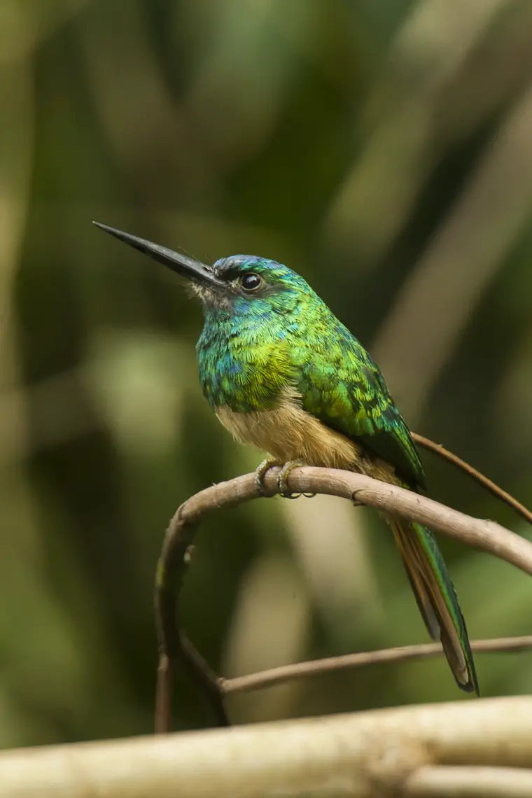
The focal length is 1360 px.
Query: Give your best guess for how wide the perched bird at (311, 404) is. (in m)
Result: 0.047m.
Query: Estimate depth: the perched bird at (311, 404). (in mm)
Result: 443mm.
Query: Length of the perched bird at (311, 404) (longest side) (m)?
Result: 0.195m.
